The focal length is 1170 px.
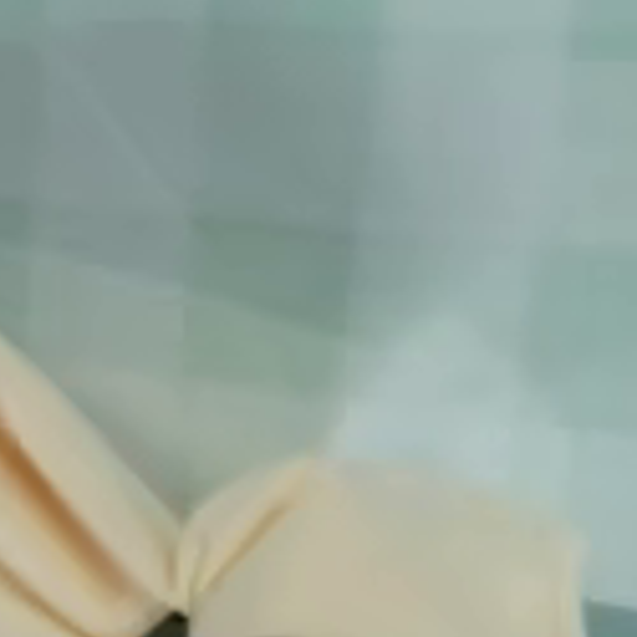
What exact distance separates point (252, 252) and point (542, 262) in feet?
0.222

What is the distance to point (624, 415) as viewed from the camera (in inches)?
10.90

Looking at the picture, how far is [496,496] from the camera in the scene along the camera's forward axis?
28.3 cm

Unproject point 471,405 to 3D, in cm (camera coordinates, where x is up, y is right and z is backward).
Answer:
(-2.1, 3.6, -28.2)

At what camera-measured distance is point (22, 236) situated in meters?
0.293

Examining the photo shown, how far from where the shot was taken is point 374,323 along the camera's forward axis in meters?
0.283

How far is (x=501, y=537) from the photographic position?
0.922ft

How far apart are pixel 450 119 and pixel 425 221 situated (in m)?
0.023

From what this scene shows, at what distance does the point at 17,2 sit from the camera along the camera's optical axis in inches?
11.27

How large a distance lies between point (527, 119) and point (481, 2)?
0.091ft

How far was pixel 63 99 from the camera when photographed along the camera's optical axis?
288 millimetres

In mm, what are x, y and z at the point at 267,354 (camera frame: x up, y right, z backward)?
(-9, -13, -288)

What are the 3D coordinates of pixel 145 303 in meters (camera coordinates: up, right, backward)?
(0.004, -0.043, -0.291)

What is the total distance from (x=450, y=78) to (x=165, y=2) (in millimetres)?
69

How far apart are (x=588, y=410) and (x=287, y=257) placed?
0.079 metres

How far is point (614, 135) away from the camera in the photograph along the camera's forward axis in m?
0.270

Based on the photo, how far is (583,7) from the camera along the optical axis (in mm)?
268
